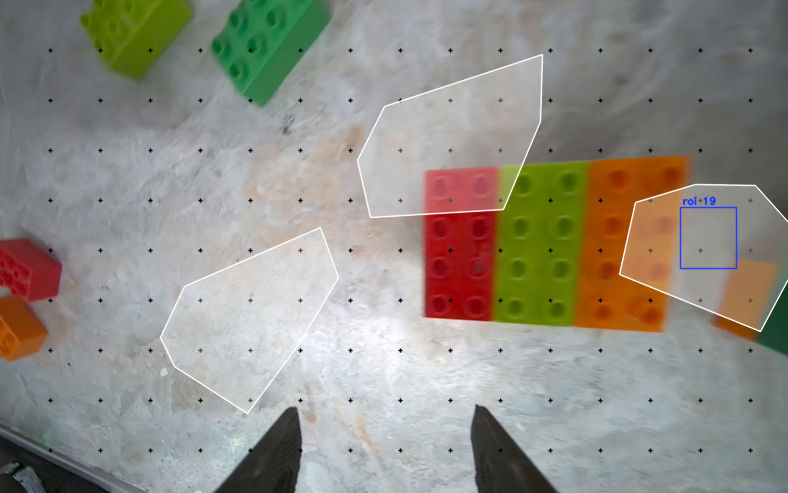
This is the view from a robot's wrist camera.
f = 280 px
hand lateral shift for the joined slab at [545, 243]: right 6.7 cm
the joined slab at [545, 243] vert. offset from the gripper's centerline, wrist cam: up 4.2 cm
